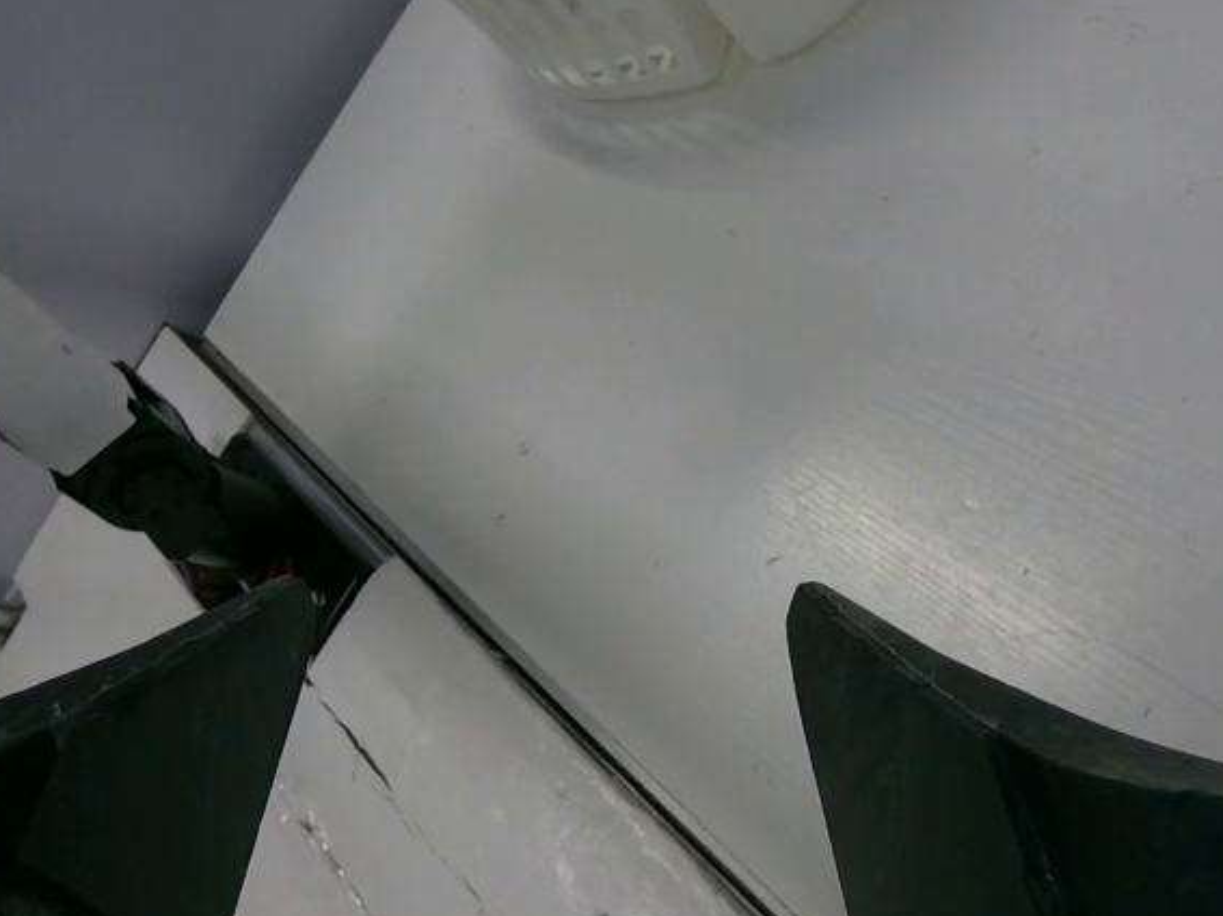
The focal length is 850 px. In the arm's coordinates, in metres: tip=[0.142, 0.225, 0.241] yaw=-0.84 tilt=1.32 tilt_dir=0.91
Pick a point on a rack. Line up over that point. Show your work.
Rack: at (603, 31)
Where the gripper would land: (902, 730)
Offset right in the picture ≈ -0.081 m
Offset up in the picture ≈ 0.348 m
Picture right, in the arm's axes = (cos(yaw), sin(yaw)) = (cos(-0.84), sin(-0.84)) = (0.667, -0.745)
Picture up, in the arm's axes = (-sin(yaw), cos(yaw)) = (0.745, 0.667)
Move = offset right * picture right + offset up * picture up = -0.081 * (0.667, -0.745) + 0.348 * (0.745, 0.667) = (0.205, 0.292) m
New position = tip + move = (0.142, 0.225) + (0.205, 0.292) = (0.347, 0.517) m
Length of the move = sqrt(0.205^2 + 0.292^2) = 0.357 m
Already lined up (within 0.02 m)? 0.357 >= 0.02, so no
